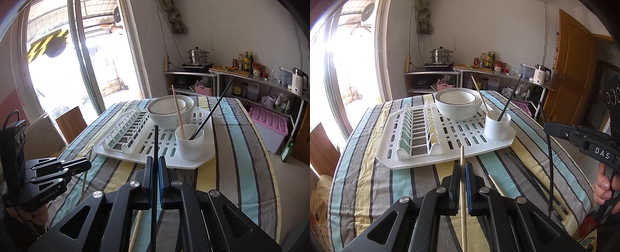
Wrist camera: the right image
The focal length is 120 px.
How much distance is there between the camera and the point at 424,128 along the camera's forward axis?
345 mm

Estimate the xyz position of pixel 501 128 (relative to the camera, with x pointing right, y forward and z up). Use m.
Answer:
(0.095, 0.291, 0.018)

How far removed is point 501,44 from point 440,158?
1.72m

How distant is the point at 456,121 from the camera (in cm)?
38.7

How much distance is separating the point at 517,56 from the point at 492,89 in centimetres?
64.7

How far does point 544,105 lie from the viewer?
1289mm

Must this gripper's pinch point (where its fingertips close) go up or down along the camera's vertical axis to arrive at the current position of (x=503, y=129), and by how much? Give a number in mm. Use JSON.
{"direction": "up", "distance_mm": 51}

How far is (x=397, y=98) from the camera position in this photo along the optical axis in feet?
4.21

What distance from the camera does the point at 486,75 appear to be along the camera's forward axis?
147.9 centimetres

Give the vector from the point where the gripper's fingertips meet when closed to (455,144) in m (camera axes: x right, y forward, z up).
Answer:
(-0.020, 0.172, 0.013)

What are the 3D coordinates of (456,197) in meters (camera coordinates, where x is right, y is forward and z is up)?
(-0.005, 0.076, -0.044)

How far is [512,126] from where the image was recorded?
396 millimetres

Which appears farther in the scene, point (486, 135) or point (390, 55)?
point (390, 55)

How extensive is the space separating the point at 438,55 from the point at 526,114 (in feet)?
4.25

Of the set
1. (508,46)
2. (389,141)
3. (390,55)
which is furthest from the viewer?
(508,46)

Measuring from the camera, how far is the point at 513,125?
40.6cm

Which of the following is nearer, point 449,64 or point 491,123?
point 491,123

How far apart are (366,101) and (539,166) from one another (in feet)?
6.59

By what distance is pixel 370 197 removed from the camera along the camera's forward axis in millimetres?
167

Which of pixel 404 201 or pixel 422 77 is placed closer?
pixel 404 201

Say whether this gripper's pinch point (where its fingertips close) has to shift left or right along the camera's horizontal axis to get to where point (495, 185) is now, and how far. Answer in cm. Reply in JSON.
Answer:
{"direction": "right", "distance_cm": 6.5}

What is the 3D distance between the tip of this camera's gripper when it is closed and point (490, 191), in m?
0.06

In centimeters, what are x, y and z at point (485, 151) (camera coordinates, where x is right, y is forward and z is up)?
(5.2, 27.8, -3.8)

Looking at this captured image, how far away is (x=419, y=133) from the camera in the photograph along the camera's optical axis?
1.071ft

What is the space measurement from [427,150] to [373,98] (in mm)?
1542

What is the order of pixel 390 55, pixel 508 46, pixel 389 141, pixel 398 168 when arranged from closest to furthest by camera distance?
pixel 398 168 < pixel 389 141 < pixel 390 55 < pixel 508 46

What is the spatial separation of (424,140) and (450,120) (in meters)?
0.12
